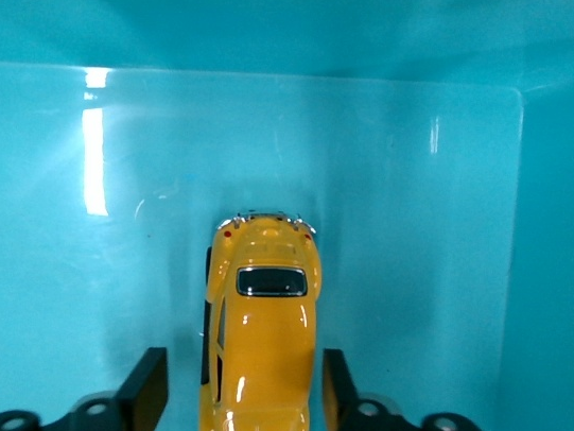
How far from the surface at column 19, row 30 is the surface at column 135, row 150? In cm, please.
=> ~5.6 centimeters
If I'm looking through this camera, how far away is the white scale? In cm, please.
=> I can't see the white scale here.
How far away from the viewer does the car sit? In cm, please.
=> 14.4 centimeters or so.
For this image, determine the depth of the surface at column 190, row 254. In cm, please.
=> I'd estimate 17.4 centimeters.
